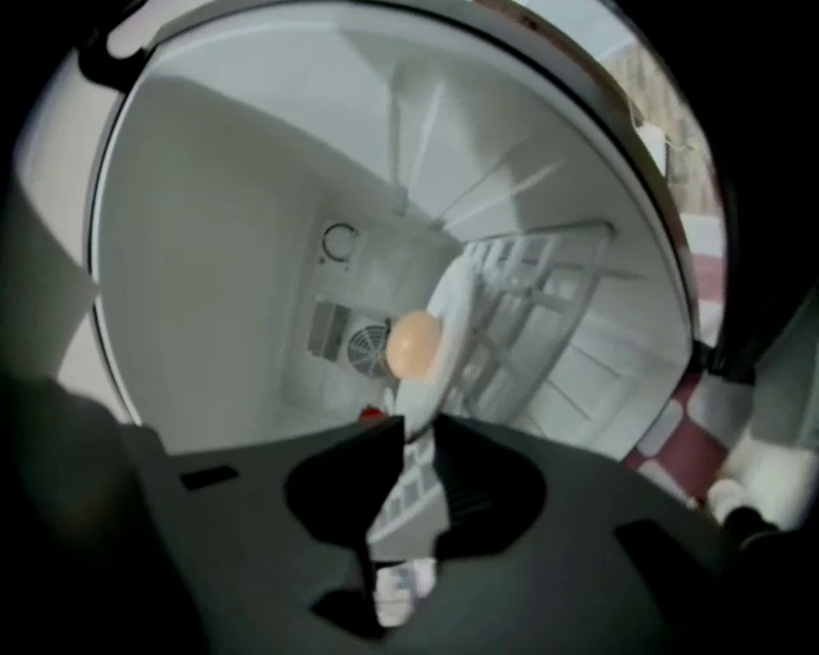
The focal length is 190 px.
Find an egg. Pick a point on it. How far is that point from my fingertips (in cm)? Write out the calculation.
Where the fingertips would meet: pixel (401, 413), depth ≈ 10.7 cm
Egg: pixel (413, 344), depth ≈ 13.7 cm
Ahead = object depth − fingertip depth = 13.7 − 10.7 = 3.0 cm
Right of the fingertips ≈ 0.7 cm
Down from the fingertips ≈ -3.7 cm
Distance = √(ahead² + right² + down²) = √(3.0² + 0.7² + (-3.7)²) = 4.8 cm
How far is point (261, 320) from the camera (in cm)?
17.1
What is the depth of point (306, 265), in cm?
21.6
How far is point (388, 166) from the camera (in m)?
0.09
